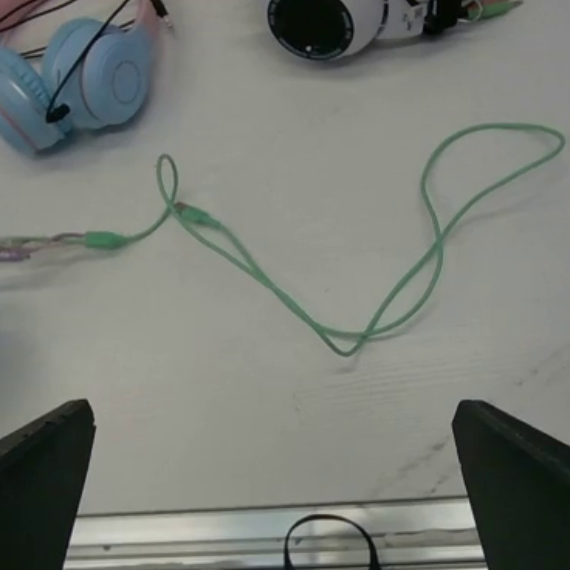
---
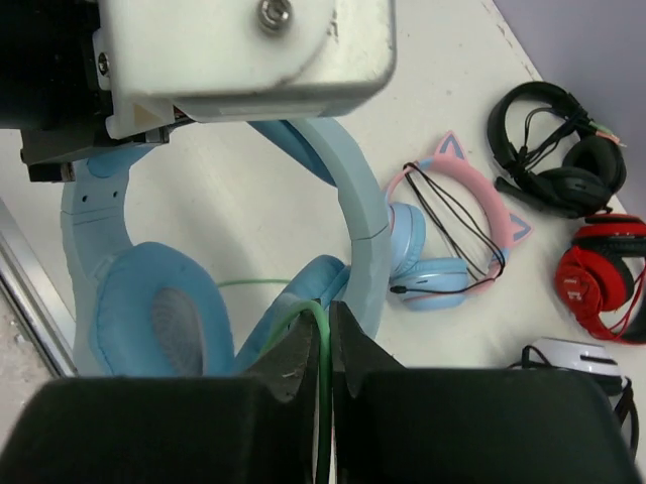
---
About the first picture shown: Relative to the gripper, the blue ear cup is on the left.
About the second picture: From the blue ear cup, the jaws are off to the right as seen in the photo.
